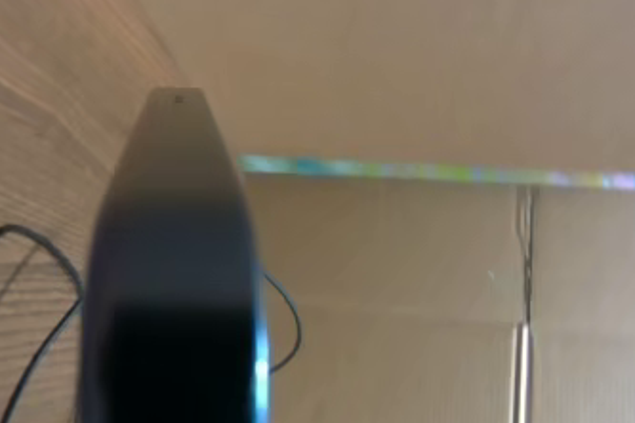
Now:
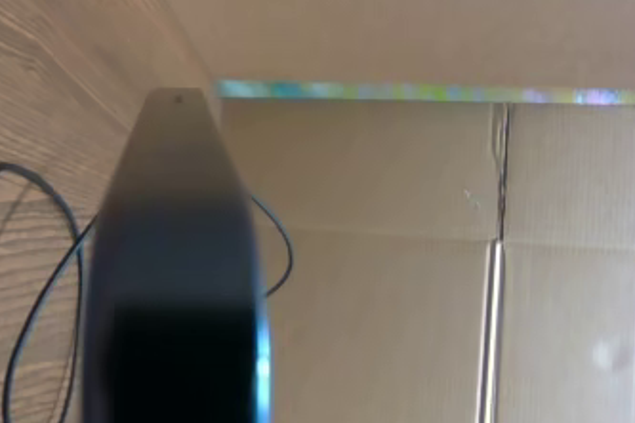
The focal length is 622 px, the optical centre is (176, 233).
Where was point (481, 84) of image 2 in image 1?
[503, 166]
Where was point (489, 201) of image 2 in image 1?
[514, 283]
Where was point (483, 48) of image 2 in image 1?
[501, 130]
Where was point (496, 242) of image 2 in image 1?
[523, 326]
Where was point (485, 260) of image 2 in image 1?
[511, 344]
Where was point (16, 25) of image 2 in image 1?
[32, 97]
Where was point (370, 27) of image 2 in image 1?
[387, 108]
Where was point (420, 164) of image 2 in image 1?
[443, 244]
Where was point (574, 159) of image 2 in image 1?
[603, 243]
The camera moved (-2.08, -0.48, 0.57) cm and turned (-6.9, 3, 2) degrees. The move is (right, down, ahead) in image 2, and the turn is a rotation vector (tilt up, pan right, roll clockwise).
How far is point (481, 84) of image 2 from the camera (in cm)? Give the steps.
Same point in image 1: (503, 166)
Lens distortion: small
Without the rotation = (503, 166) rotated by (6.9, -3, -2) degrees = (465, 81)
Disparity in x = 465 - 481 = -16 px
Pixels from centre = 465 - 176 = 289 px
Depth = (focal length * move right - pixels from centre * move ahead) / disparity = (622 * (-2.08) - 289 * 0.57) / (-16) = (-1293.76 - 164.73) / (-16) = -1458.49 / (-16) = 91.2 cm
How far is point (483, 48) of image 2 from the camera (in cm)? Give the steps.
Same point in image 1: (501, 130)
Lens distortion: small
Without the rotation = (501, 130) rotated by (6.9, -3, -2) degrees = (464, 44)
Disparity in x = 464 - 483 = -19 px
Pixels from centre = 464 - 176 = 288 px
Depth = (focal length * move right - pixels from centre * move ahead) / disparity = (622 * (-2.08) - 288 * 0.57) / (-19) = (-1293.76 - 164.16) / (-19) = -1457.92 / (-19) = 76.7 cm
